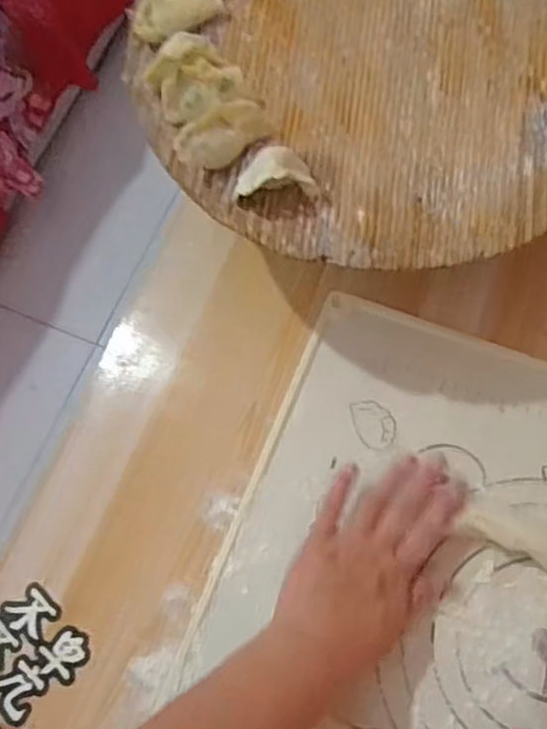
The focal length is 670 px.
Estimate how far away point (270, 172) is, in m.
0.403
